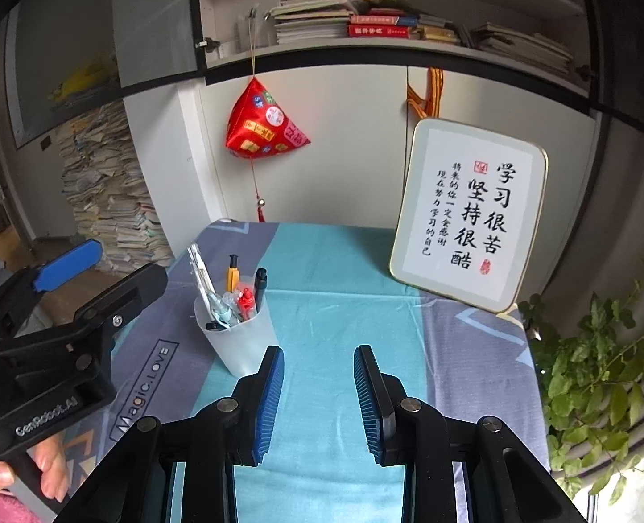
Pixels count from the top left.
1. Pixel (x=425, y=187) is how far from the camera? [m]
Roughly 0.346 m from the viewpoint.
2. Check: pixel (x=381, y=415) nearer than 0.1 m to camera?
yes
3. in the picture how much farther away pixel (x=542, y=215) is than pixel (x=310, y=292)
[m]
Estimated 0.189 m.
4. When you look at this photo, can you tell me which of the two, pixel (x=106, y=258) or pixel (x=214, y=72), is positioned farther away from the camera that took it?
Pixel (x=106, y=258) lies farther out.
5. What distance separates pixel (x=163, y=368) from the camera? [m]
0.291 m or so.
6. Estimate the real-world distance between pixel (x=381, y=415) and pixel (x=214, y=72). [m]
Roughly 0.792 m in a straight line.
